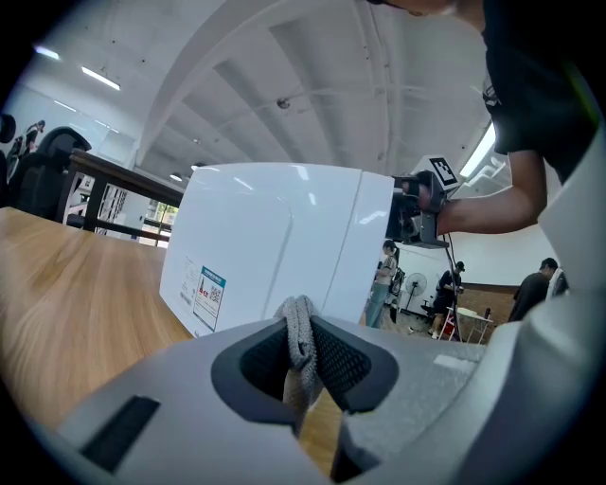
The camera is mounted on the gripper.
1. is there a folded grey cloth here
Yes.
2. Is it the spot at pixel 285,241 or the spot at pixel 251,114 that's farther from the camera?
The spot at pixel 251,114.
3. how far between the spot at pixel 211,246 and the spot at pixel 252,142
Answer in mm.
5002 millimeters.
